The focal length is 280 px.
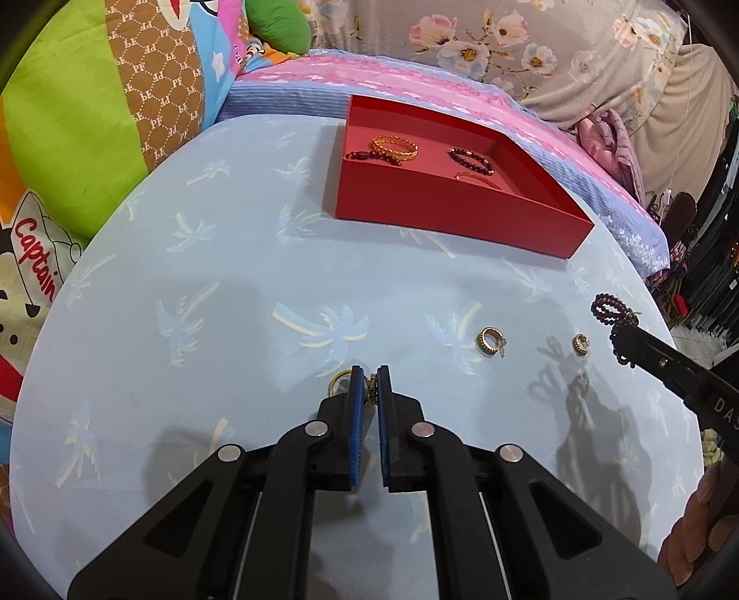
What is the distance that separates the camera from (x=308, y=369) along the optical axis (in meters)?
0.131

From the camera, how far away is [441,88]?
0.639 metres

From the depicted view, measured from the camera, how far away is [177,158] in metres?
0.235

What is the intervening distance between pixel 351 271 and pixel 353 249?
2.0cm

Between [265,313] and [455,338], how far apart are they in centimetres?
10.8

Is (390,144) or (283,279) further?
(390,144)

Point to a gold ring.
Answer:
(339, 381)

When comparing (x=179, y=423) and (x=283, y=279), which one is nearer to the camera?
(x=179, y=423)

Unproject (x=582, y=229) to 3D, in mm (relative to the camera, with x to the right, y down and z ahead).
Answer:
(199, -66, 206)

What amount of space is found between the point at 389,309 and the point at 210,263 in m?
0.115

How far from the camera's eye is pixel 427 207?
7.71 inches

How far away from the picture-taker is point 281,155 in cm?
25.8

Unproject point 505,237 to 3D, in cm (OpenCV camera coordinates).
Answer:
(11.6, -5.4, 21.9)

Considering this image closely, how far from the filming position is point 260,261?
16.6 cm

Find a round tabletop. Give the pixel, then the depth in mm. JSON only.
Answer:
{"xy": [231, 286], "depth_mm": 151}

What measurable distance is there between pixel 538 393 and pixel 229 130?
0.427 meters

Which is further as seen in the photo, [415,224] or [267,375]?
[415,224]

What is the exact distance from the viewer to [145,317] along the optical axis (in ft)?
0.409

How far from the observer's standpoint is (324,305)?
0.156 metres
